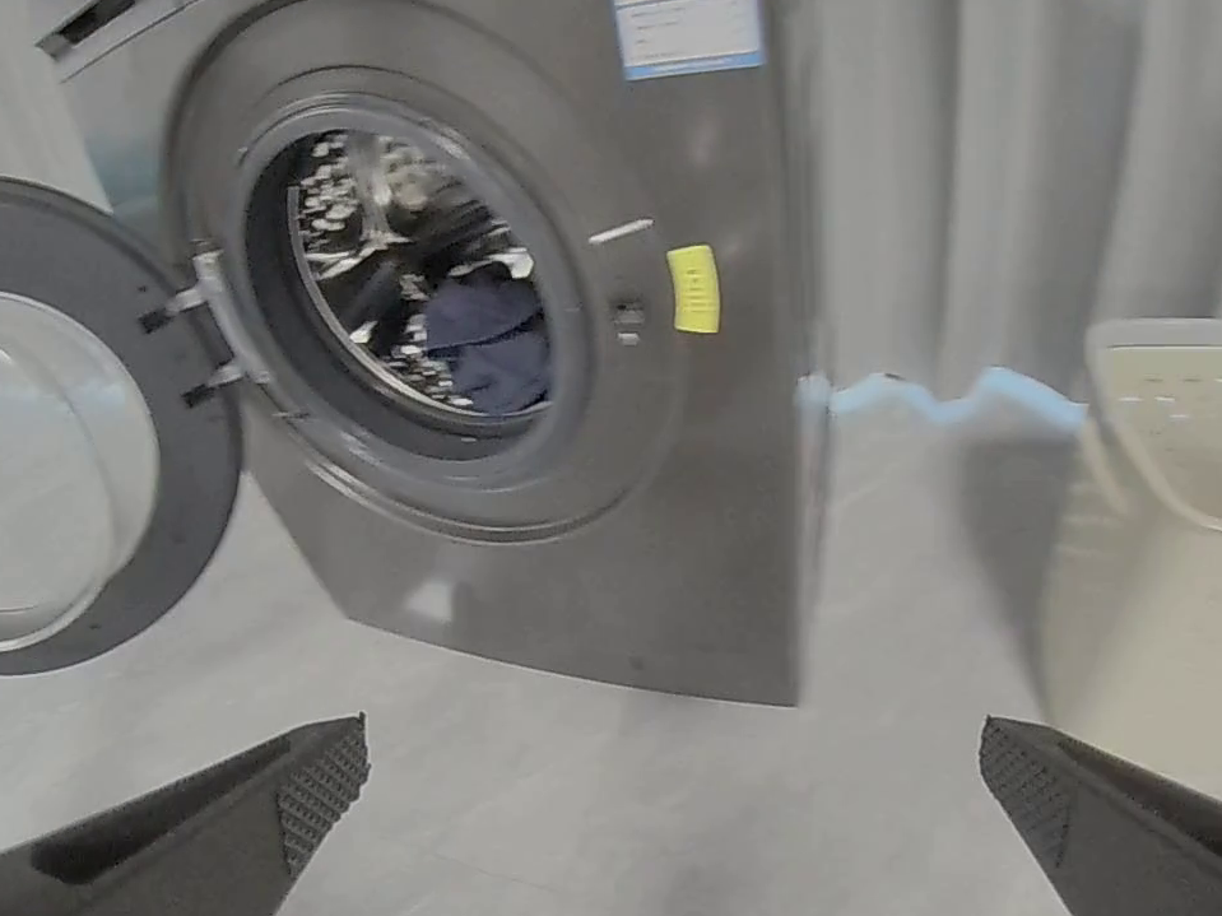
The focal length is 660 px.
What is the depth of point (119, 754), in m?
0.67
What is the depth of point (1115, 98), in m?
0.71
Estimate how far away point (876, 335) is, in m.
1.01
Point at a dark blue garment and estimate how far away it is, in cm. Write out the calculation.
Location: (489, 315)
Edge pixels: (483, 271), (491, 415)
Apparent size = sqrt((491 - 483)^2 + (415 - 271)^2) = 144 px
Real size: about 13.9 cm
Depth = focal length * real size / apparent size = 660 * 13.9 / 144 = 63.7 cm
